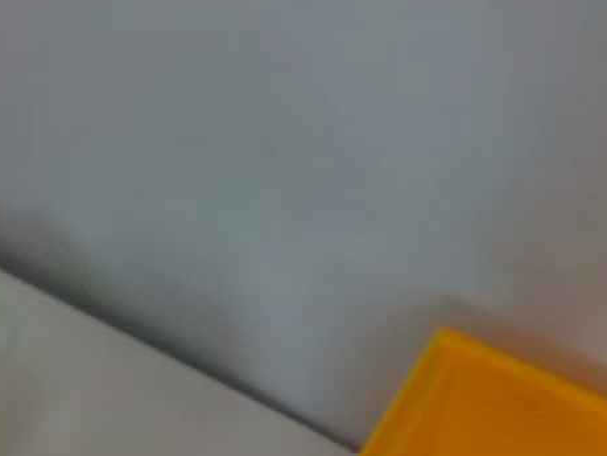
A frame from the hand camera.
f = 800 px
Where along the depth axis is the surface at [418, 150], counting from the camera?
~29.6 centimeters
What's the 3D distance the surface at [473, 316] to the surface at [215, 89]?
~14.4 centimeters
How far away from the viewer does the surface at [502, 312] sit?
~31.2 centimeters
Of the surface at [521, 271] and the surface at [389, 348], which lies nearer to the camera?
the surface at [521, 271]
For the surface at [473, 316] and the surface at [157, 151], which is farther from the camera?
the surface at [157, 151]
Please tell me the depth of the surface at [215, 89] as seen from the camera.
~34.3 centimeters
